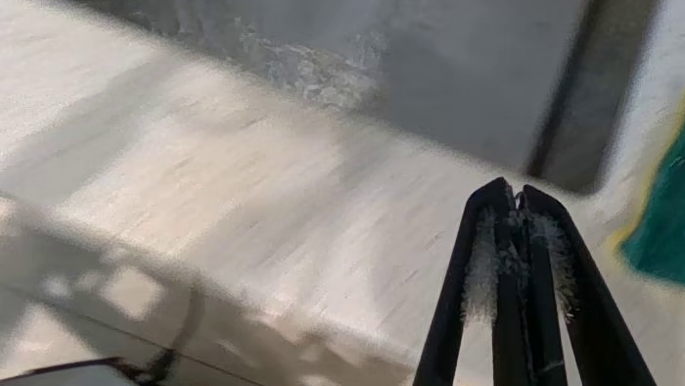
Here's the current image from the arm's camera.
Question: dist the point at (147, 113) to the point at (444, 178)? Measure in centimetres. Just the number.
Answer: 15.2

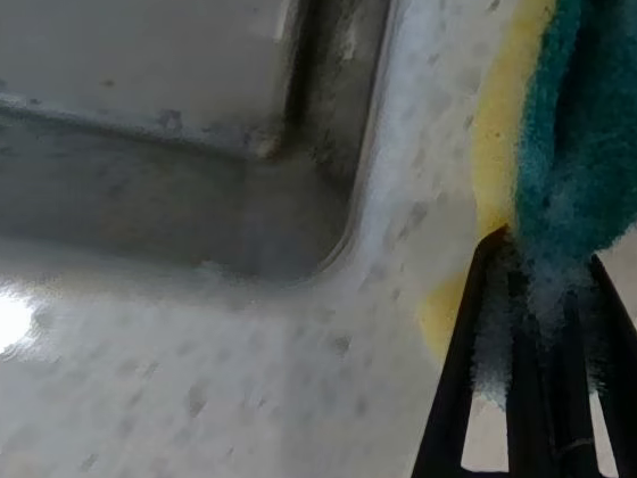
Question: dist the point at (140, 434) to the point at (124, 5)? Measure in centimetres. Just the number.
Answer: 22.8

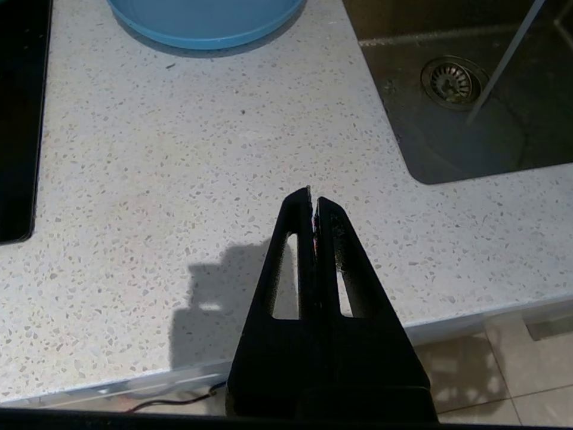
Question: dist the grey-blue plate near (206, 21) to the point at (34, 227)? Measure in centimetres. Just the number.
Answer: 23.7

